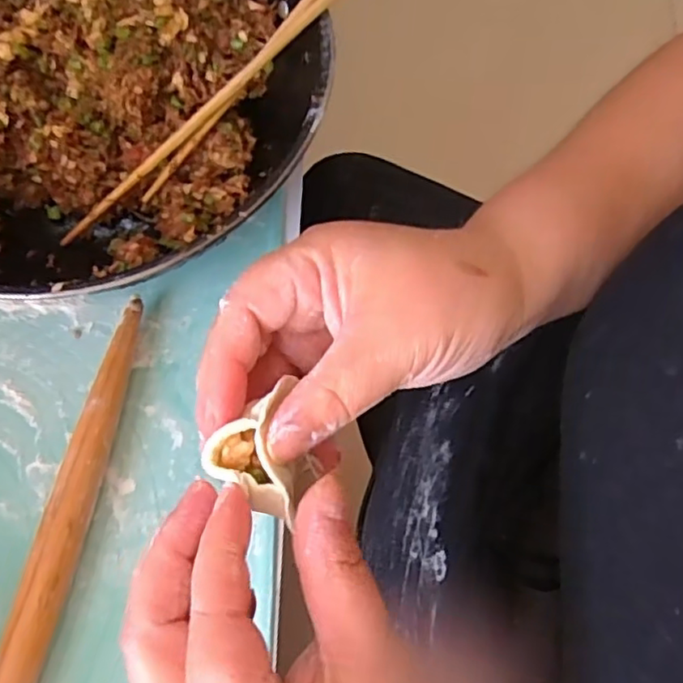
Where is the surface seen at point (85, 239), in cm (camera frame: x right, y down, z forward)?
(-18.0, -7.1, 43.0)

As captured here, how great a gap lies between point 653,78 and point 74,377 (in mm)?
359

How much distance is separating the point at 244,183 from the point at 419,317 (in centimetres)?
26.3

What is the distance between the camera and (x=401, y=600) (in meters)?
0.310

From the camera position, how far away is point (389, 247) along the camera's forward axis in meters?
0.207

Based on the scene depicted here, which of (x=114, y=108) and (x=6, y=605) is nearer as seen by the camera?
(x=6, y=605)

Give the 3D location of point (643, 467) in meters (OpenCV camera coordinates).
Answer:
(0.087, 0.037, 0.185)

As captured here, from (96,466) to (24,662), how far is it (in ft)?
0.354

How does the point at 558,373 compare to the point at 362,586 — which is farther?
the point at 558,373

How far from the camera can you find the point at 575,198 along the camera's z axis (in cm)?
25.1

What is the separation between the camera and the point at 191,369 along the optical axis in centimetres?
40.1

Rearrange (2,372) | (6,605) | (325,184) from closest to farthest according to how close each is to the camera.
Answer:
(6,605)
(2,372)
(325,184)

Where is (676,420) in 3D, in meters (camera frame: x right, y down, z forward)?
(0.093, 0.023, 0.181)

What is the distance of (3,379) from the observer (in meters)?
0.393

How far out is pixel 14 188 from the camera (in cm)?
43.2

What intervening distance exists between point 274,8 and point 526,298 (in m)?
0.320

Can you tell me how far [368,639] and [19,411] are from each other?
31.1cm

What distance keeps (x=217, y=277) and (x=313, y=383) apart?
0.823ft

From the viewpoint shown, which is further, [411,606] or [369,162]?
[369,162]

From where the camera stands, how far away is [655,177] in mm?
263

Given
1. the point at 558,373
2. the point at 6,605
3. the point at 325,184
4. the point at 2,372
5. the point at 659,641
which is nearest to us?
the point at 659,641

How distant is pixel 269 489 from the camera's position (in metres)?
0.187

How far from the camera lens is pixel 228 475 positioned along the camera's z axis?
185 millimetres
